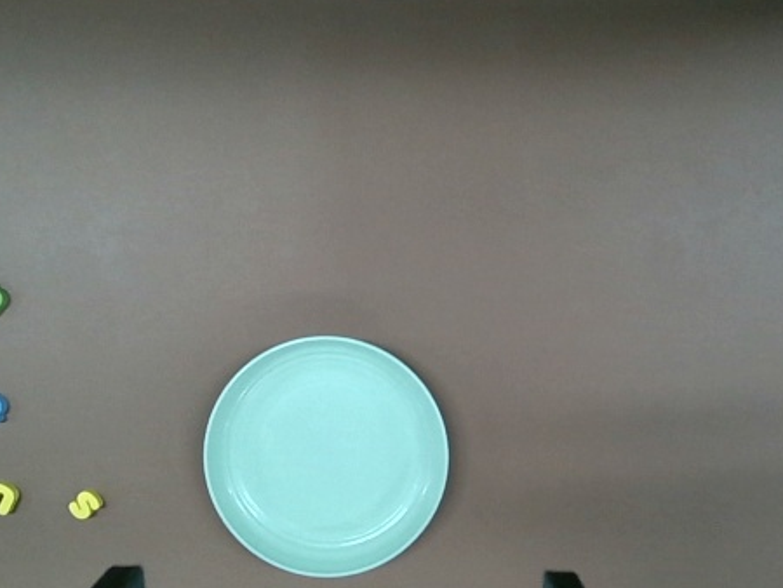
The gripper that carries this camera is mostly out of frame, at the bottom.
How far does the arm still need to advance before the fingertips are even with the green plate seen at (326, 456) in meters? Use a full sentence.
Along the gripper's pointing direction, the green plate lies ahead of the fingertips by 0.396 m.
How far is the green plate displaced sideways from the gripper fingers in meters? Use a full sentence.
The horizontal offset in the image from the tool tip to the green plate is 0.042 m to the left.
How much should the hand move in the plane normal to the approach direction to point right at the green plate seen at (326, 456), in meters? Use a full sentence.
Aligning the claw with the green plate seen at (326, 456) in the end effector's frame takes 0.042 m to the left and 0.085 m down.
